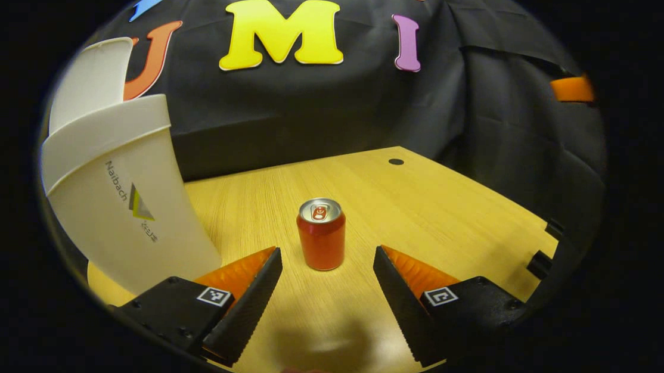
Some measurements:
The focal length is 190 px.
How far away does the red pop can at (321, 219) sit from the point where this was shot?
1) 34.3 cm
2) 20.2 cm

2

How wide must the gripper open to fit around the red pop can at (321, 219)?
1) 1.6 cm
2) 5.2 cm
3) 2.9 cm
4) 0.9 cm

2

